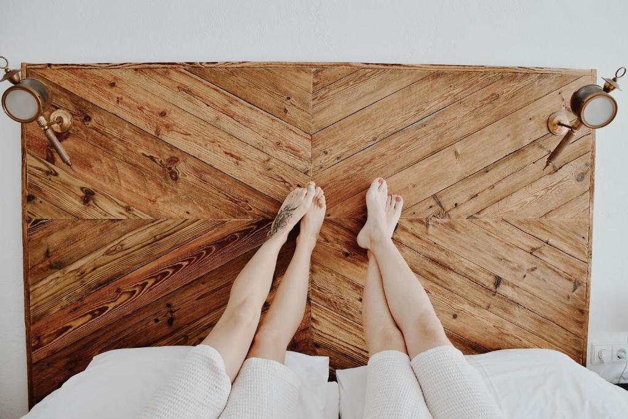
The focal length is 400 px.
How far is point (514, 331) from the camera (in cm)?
138.4
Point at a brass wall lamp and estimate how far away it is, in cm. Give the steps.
Location: (585, 112)
Opposite edges: (545, 165), (625, 71)
Size in pixels = sqrt((625 - 545)^2 + (165 - 71)^2) = 123 px
Actual size: about 36.0 cm
Depth = focal length * actual size / size in pixels = 400 * 36.0 / 123 = 117.1 cm
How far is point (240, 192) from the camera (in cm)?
136.1
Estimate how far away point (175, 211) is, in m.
1.354
